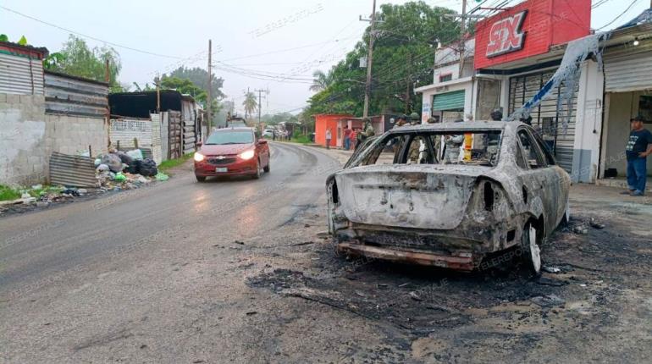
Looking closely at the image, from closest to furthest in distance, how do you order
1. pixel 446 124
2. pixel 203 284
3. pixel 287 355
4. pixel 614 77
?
pixel 287 355 → pixel 203 284 → pixel 446 124 → pixel 614 77

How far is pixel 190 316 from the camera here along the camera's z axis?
3764 mm

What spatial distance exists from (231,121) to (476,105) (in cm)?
2730

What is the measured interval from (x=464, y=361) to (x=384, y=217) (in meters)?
1.65

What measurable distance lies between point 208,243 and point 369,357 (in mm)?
3738

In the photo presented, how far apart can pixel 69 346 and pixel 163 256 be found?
94.9 inches

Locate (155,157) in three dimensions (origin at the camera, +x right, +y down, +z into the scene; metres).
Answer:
(-7.18, -1.05, 20.39)

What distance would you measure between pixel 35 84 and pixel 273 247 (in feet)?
33.4

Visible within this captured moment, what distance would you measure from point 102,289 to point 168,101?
2378 cm

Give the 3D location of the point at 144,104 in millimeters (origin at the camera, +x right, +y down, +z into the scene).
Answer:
(-9660, -4121, 25766)

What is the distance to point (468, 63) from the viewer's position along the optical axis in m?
29.3

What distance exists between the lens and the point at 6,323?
3.66 meters

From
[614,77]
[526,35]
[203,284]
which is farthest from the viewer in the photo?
[526,35]

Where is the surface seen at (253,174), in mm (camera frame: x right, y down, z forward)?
(-2200, -219, 14719)

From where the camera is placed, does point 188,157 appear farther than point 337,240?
Yes

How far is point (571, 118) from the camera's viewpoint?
46.5 ft

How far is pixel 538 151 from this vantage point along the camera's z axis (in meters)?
5.73

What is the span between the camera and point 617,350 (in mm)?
3160

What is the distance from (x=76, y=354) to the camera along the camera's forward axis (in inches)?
124

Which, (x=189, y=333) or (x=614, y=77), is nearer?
(x=189, y=333)

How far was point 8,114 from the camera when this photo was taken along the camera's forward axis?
11711mm

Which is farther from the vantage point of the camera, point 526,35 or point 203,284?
point 526,35

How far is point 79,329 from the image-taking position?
3539mm
